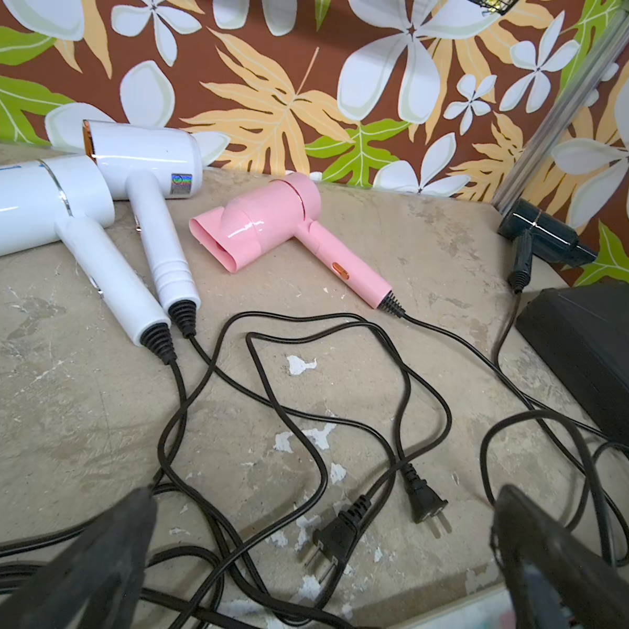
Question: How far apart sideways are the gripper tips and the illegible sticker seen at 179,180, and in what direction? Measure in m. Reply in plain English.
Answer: Close to 0.171 m left.

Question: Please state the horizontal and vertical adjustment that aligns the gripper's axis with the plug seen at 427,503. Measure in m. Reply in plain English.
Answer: Move the gripper 0.078 m right and 0.164 m down.

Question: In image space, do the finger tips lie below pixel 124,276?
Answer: Yes.

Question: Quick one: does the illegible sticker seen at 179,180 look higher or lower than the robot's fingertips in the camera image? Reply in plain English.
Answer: The illegible sticker seen at 179,180 is higher in the camera image.

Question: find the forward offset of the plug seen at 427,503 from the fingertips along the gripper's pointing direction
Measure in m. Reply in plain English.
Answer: Roughly 0.120 m.

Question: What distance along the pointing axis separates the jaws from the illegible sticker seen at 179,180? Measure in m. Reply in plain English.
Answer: About 0.363 m along the axis.

